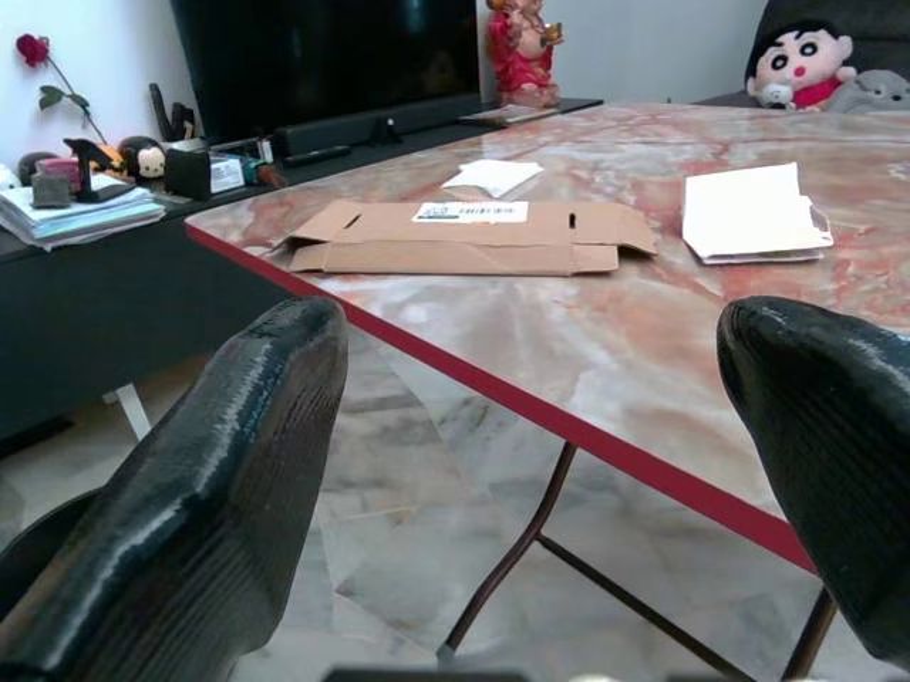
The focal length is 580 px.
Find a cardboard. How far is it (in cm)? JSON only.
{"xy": [563, 240], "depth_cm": 44.0}
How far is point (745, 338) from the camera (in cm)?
9.0
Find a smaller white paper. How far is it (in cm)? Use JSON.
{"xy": [494, 176], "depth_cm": 64.5}
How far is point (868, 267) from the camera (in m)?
0.393
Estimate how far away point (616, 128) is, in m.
0.864
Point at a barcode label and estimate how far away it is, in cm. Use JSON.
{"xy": [452, 212], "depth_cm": 52.1}
